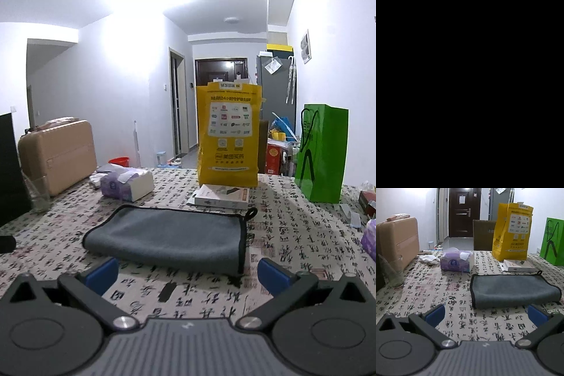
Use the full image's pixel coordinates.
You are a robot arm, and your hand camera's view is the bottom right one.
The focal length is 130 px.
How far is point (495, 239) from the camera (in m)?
0.706
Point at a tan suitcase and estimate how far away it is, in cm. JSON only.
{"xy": [398, 239], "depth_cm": 43.4}
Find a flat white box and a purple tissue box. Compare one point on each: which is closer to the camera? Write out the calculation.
Flat white box: pixel (518, 265), depth ≈ 57.9 cm
Purple tissue box: pixel (457, 261), depth ≈ 51.8 cm
Compare the depths: 51.8 < 57.9
Closer to the camera: purple tissue box
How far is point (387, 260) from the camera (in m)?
0.406
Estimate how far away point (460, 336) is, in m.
0.259
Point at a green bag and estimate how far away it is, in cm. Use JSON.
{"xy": [556, 242], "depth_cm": 65.6}
